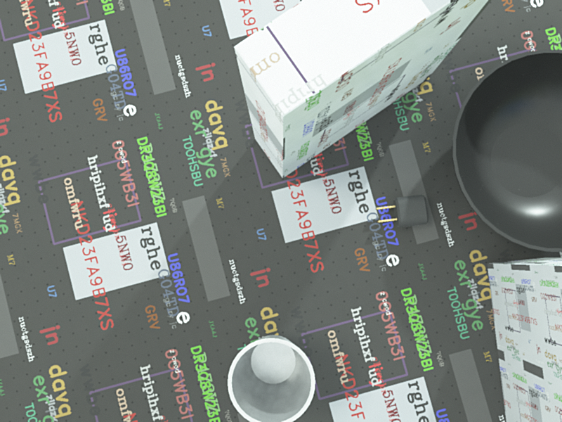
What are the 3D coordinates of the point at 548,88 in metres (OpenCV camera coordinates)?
(0.262, -0.119, 0.608)

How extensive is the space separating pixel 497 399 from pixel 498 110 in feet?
0.933

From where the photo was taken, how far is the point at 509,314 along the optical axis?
1.865 feet

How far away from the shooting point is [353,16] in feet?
1.159

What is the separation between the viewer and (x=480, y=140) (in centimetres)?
61.9

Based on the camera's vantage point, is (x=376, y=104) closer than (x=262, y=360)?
Yes

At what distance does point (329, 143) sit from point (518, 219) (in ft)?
0.653

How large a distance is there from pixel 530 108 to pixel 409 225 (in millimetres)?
171

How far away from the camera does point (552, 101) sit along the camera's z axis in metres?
0.615

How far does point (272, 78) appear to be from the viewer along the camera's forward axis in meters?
0.351

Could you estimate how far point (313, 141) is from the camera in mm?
523

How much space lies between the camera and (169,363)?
2.005 feet

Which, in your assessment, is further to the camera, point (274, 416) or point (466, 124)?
point (466, 124)

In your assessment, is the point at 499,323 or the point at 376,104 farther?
the point at 499,323

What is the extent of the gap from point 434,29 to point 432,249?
0.890 ft

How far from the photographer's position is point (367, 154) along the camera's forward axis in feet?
2.054

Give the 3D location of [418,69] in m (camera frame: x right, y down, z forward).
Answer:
(0.116, -0.120, 0.524)

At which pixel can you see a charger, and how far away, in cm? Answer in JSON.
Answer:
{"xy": [409, 211], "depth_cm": 60.1}
